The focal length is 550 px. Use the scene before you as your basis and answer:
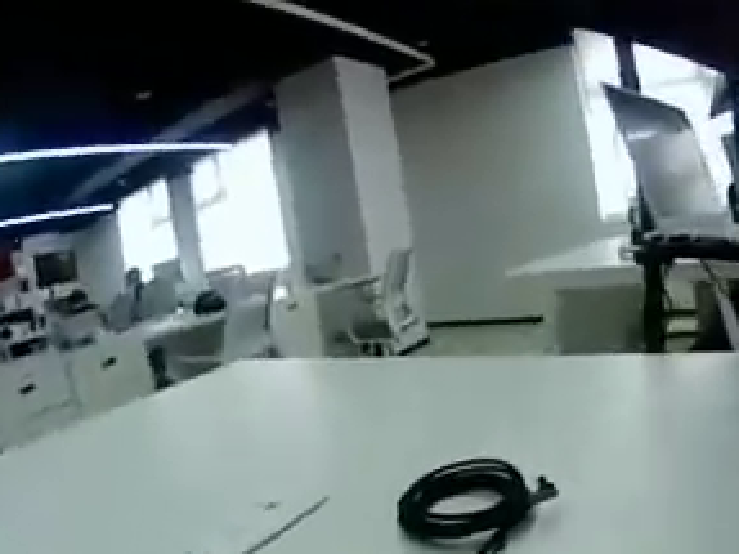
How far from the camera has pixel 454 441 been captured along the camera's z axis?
50.1 cm

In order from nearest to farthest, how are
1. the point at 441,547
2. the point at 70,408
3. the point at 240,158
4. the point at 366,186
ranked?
the point at 441,547 < the point at 70,408 < the point at 366,186 < the point at 240,158

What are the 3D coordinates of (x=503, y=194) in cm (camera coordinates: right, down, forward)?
(119.8, -76.9, 480.4)

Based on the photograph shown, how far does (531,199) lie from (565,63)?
1.323 m

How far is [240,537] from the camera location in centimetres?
36.9

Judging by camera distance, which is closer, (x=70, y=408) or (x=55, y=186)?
(x=70, y=408)

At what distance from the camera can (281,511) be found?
0.407 m

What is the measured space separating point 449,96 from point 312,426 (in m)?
4.923

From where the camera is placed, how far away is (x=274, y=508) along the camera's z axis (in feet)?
1.359

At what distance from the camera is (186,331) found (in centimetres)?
267.9

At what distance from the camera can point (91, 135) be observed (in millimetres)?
4800

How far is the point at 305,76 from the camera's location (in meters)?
4.572

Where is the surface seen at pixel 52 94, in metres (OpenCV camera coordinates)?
(-2.566, -1.584, 3.722)

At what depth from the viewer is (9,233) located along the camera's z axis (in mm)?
5479

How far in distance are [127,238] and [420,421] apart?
258.53 inches

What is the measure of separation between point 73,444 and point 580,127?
4605 mm

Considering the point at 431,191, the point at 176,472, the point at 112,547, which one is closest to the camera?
the point at 112,547

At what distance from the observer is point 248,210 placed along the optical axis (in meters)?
5.944

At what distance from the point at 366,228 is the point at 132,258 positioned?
11.409 ft

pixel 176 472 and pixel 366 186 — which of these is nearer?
pixel 176 472

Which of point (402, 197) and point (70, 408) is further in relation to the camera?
point (402, 197)

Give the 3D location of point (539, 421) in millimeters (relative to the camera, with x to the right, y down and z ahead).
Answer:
(172, 143, 516)

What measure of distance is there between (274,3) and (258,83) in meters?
1.571
